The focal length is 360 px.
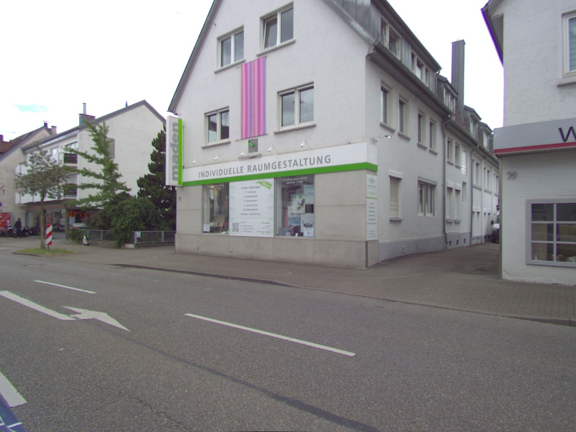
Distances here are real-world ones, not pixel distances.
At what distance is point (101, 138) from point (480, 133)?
28701mm

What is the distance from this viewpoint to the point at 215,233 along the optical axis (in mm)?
16570

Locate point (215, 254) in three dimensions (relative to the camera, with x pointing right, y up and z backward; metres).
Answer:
(-3.08, -1.58, -15.13)

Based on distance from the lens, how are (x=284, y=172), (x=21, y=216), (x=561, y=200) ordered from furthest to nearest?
(x=21, y=216) → (x=284, y=172) → (x=561, y=200)

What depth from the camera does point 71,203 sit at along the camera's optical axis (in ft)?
101

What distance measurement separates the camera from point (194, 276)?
10601 millimetres

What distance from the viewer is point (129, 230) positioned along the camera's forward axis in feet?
64.4

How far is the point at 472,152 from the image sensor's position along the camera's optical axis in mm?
23279

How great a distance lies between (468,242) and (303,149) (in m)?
15.2

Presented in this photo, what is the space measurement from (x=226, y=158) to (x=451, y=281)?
968 centimetres

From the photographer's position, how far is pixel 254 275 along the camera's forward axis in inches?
405

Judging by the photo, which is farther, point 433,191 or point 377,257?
point 433,191

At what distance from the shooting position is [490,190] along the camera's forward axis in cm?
3028

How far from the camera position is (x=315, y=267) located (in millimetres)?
11557

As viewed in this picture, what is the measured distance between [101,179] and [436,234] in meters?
23.2

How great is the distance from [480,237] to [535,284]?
19446mm

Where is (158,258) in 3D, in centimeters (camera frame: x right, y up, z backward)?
(-560, -177, -1521)

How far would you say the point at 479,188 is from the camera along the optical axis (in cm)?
2624

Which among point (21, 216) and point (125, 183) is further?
point (21, 216)

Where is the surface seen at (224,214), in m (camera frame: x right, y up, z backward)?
(-3.00, 0.10, -16.61)

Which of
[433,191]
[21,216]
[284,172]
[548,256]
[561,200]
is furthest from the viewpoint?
[21,216]

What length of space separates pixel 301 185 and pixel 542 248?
25.5 feet

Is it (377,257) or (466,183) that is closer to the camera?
(377,257)
